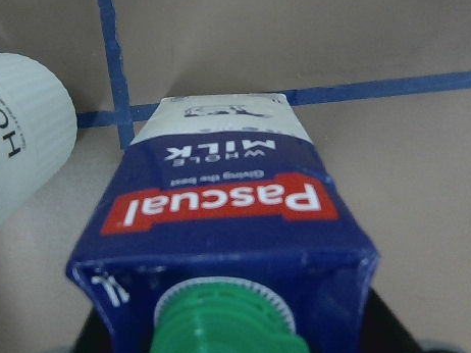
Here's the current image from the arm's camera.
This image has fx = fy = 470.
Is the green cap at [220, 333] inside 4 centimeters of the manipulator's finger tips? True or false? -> false
